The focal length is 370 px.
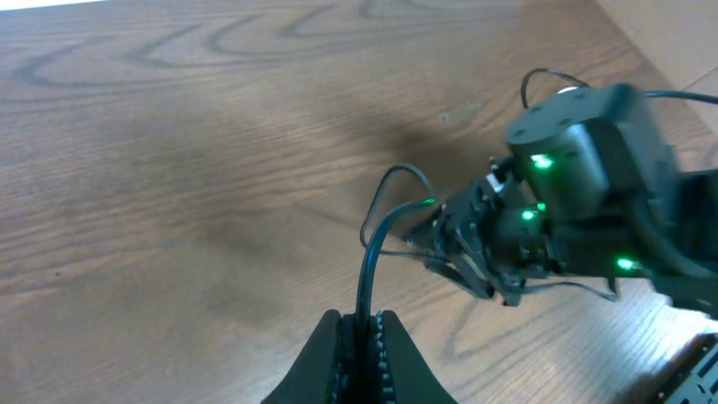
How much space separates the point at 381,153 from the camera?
47.2 centimetres

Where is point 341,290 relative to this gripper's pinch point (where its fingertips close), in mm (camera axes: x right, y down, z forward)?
(-21, 59, 293)

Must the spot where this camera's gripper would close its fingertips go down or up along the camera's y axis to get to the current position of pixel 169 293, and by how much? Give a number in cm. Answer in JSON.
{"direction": "down", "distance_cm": 5.3}

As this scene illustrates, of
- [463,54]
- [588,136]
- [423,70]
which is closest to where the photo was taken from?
[588,136]

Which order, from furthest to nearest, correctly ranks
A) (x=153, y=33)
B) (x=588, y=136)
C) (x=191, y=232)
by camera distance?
1. (x=153, y=33)
2. (x=191, y=232)
3. (x=588, y=136)

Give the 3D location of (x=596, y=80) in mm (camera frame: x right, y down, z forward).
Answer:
(428, -224, 659)

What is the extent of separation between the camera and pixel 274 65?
0.486m

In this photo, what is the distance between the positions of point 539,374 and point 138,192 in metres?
0.477

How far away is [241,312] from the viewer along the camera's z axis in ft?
1.164

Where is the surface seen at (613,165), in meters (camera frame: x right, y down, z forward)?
(0.130, -0.019, 0.186)

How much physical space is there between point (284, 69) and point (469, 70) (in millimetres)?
294

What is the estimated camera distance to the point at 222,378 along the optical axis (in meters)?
0.328

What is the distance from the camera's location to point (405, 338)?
76 mm

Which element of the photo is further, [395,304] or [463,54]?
[463,54]

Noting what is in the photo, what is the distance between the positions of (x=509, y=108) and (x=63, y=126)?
583 millimetres

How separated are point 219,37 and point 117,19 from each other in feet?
0.399

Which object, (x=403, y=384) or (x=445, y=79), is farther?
(x=445, y=79)

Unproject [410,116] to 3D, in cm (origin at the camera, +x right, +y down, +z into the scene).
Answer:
(6.7, -12.1, 51.1)

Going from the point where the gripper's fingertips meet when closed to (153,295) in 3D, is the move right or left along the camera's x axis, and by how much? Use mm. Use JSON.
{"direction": "left", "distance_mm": 195}

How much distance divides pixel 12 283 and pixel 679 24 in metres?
1.063

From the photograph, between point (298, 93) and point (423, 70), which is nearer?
point (298, 93)

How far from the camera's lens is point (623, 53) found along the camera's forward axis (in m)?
0.721

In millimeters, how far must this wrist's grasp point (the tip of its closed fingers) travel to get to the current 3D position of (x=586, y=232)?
187

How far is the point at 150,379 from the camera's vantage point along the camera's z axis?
1.032 feet

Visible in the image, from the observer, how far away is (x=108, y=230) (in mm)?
353

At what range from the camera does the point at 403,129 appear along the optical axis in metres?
0.498

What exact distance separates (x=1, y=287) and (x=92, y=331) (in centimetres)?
8.5
